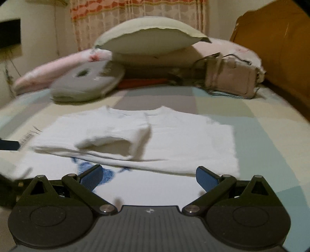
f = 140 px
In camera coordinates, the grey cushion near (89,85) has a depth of 0.455 meters.
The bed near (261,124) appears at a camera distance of 0.293 meters.
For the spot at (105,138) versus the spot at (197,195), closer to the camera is the spot at (197,195).
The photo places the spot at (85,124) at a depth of 0.329 meters.
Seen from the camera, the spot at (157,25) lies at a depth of 0.407 meters.
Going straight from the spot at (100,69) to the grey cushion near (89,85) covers 0.140 meters.
